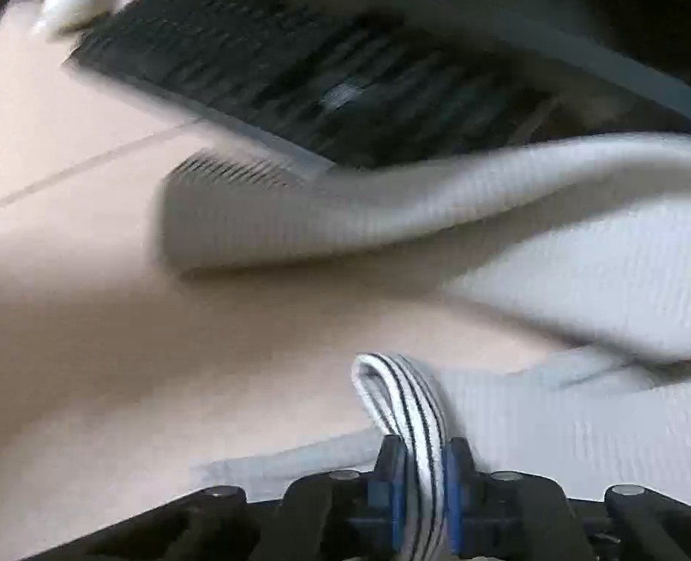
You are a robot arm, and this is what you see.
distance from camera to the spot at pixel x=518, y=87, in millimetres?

roughly 307 mm

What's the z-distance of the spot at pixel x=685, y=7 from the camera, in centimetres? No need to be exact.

roughly 18 cm

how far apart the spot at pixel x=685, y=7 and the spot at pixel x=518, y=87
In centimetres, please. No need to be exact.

roughly 13 cm

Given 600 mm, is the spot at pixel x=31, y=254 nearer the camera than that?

yes

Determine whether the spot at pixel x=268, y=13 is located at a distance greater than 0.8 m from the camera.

no

